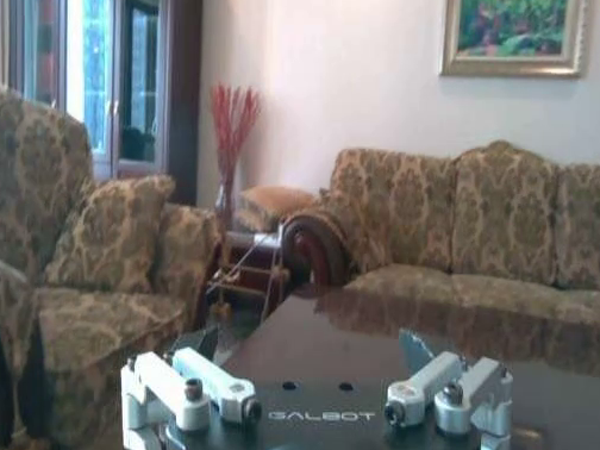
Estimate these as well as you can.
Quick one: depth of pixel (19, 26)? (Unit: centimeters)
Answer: roughly 300.8 centimeters
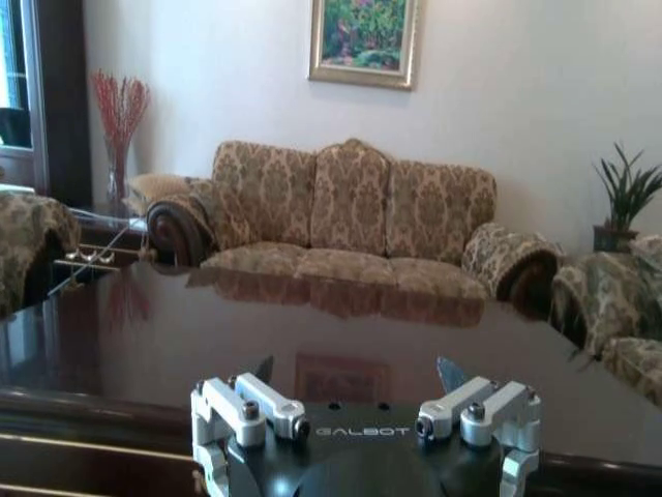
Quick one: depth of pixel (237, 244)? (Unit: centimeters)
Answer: roughly 206.4 centimeters
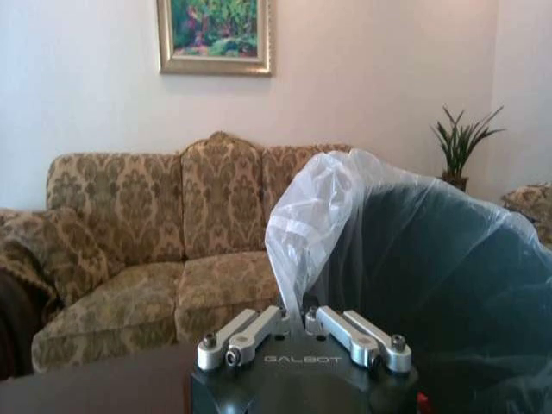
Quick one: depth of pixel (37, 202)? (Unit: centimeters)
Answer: roughly 183.8 centimeters
